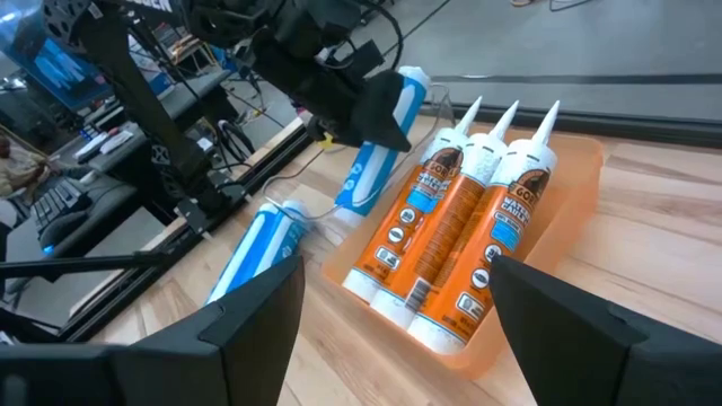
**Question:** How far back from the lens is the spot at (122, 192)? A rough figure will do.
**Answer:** approx. 41 inches

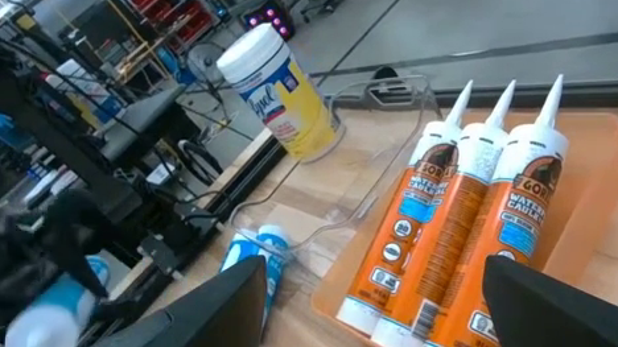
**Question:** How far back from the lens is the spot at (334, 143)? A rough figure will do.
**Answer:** approx. 28 inches

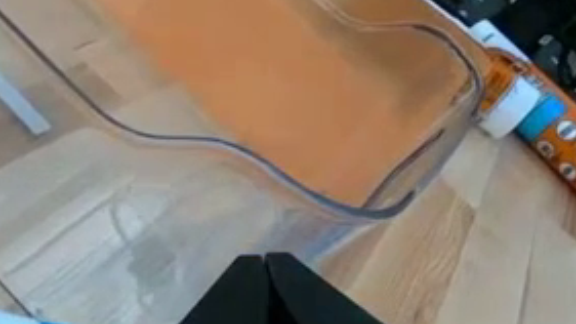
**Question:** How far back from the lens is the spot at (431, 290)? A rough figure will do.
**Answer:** approx. 14 inches

